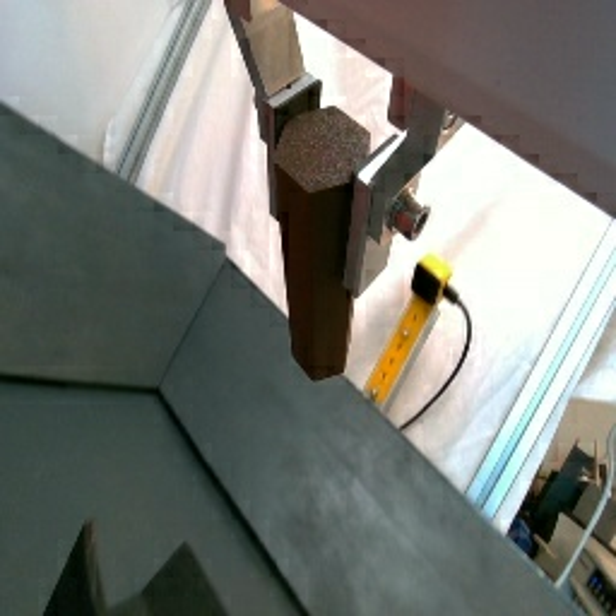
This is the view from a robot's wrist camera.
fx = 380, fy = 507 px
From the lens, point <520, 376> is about 21 in away.
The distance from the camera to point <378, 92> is 29 in.
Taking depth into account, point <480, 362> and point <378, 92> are 17 in apart.
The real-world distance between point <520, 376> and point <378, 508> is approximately 10 in.
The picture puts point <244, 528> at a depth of 17 in.
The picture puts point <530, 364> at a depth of 20 in.
